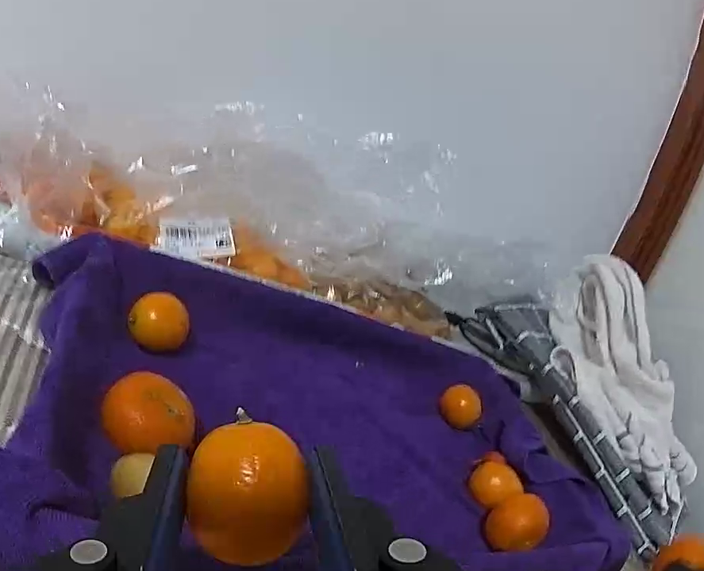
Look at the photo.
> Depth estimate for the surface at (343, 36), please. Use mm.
424 mm
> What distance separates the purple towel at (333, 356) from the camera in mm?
350 mm
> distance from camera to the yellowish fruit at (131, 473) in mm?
157 mm
